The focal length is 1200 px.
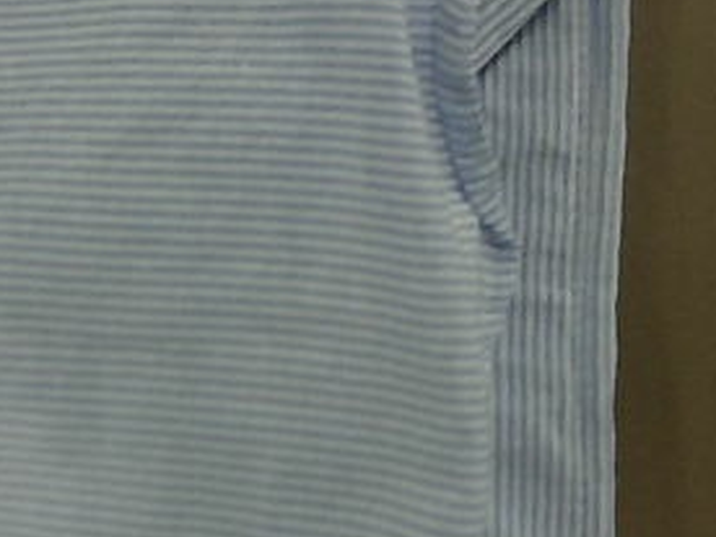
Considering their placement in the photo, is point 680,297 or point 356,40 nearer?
point 356,40

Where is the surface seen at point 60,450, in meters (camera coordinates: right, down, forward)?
(-0.057, 0.035, 0.236)

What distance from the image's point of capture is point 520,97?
23.8 centimetres

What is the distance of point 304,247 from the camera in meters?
0.226

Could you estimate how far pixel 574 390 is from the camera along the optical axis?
9.42 inches

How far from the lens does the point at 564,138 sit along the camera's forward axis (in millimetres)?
238

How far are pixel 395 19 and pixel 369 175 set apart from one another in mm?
29

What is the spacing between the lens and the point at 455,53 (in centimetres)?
22.0

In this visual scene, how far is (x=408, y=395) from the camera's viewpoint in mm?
225

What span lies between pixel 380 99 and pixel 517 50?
0.036 meters

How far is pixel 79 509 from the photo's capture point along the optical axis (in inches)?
9.32

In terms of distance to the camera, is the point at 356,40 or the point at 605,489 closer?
the point at 356,40

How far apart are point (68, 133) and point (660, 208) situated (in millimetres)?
117

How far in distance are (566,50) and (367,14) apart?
0.045 m

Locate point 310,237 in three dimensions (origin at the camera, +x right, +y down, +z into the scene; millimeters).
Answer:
(-9, -6, 226)

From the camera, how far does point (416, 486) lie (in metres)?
0.226

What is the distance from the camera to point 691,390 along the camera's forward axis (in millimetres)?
241

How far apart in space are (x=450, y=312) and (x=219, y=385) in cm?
4.6

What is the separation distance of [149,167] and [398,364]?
60mm

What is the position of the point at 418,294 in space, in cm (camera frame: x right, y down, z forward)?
(1.1, 0.5, 22.1)
